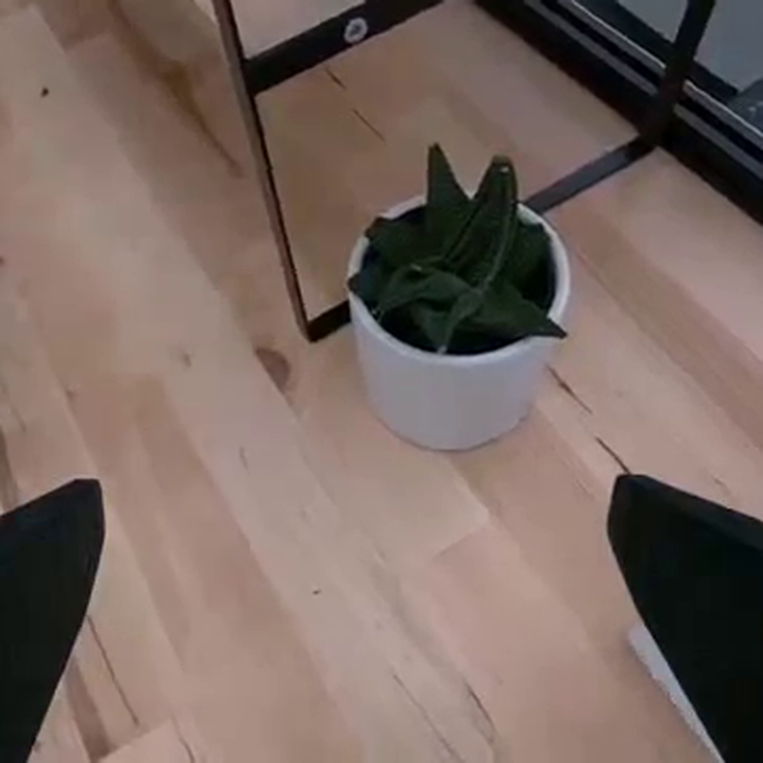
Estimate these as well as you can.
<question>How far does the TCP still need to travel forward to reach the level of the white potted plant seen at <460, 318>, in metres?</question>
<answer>0.115</answer>
